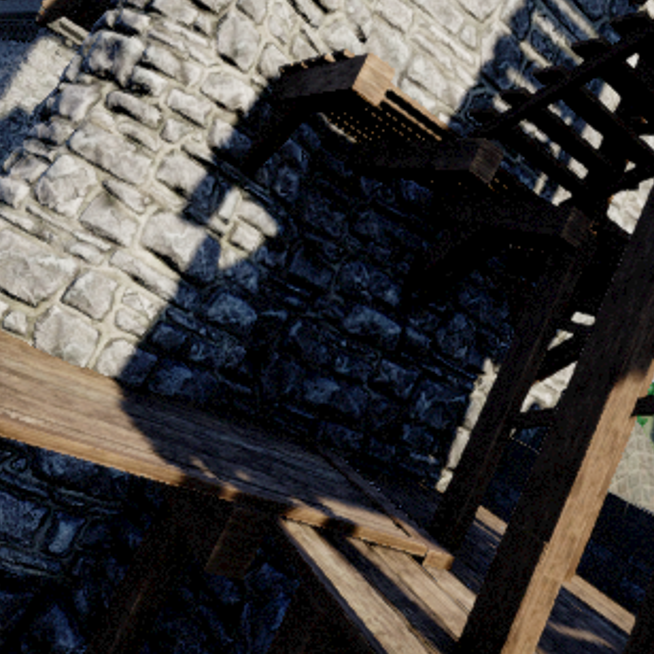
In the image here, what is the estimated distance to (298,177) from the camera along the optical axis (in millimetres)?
7602

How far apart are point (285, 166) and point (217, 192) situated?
898mm

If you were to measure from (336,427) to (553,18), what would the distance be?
6.37 meters

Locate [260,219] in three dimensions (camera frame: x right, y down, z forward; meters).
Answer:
(-0.69, -1.18, 7.33)

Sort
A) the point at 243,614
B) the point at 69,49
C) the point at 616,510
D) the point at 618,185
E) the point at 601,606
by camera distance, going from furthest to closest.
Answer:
the point at 69,49 > the point at 616,510 > the point at 601,606 > the point at 618,185 > the point at 243,614

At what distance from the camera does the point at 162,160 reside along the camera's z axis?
21.9 feet

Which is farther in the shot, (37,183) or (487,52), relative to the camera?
(487,52)

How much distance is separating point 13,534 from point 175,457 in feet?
7.02

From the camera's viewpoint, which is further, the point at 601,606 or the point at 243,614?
the point at 601,606

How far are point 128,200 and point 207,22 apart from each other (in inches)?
76.5

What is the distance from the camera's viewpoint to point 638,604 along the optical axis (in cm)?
769

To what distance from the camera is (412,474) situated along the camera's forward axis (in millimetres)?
9132

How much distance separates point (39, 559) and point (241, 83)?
15.4ft

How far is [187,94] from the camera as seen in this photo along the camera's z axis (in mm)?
6637

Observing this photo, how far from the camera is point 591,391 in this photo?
4.00m

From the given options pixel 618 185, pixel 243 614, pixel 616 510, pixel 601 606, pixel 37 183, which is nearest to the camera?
pixel 243 614

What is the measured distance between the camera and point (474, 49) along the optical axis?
8.48m

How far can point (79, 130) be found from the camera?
21.9ft

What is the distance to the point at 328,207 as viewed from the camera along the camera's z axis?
7.98 m

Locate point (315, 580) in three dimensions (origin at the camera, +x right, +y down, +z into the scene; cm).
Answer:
(-4, 148, 435)

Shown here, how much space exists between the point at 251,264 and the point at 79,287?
1727 mm

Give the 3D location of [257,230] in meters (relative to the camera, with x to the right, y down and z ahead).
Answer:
(-0.72, -1.07, 7.37)

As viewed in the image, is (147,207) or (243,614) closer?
(243,614)
